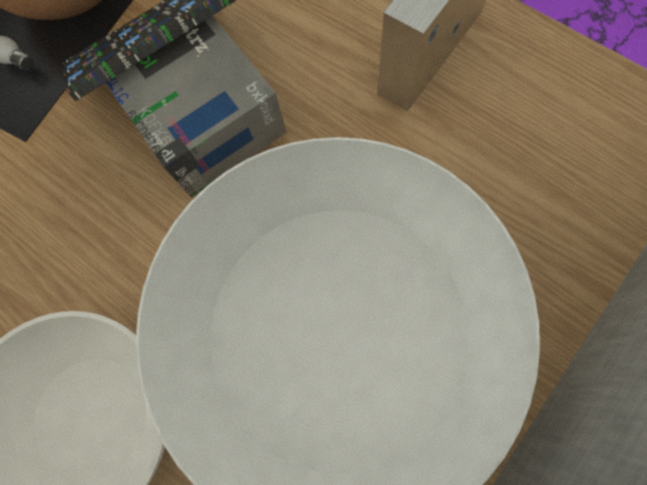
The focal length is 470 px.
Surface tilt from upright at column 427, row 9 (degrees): 90
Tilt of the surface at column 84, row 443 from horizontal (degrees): 0
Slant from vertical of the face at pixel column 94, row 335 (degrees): 40
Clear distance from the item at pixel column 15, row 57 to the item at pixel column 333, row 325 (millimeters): 258
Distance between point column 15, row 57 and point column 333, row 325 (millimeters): 370
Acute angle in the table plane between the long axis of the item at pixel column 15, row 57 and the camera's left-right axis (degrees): 32
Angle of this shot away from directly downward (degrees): 16
